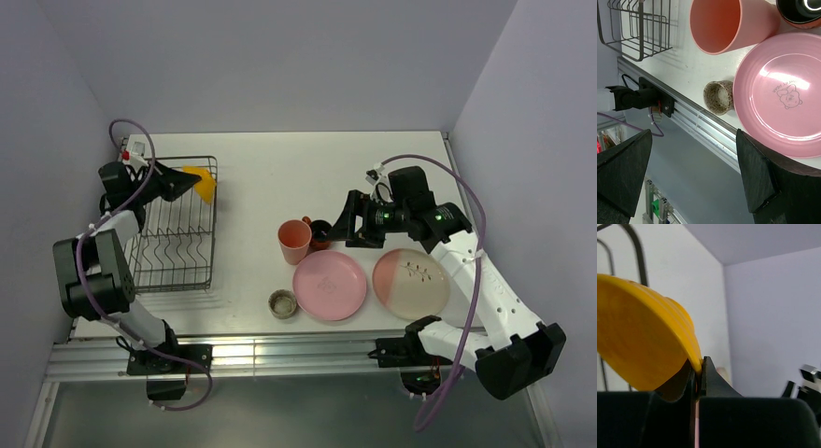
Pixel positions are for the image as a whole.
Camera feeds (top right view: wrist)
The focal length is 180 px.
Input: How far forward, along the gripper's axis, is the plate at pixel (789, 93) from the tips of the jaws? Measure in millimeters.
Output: Roughly 138 millimeters
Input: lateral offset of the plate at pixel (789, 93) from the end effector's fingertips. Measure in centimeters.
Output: 15.5 centimeters to the right
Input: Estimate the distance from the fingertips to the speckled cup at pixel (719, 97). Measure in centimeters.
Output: Roughly 27.7 centimeters
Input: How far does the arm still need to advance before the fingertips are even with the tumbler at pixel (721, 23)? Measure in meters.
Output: Roughly 0.201 meters
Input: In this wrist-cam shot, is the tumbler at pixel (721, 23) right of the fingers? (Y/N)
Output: Y
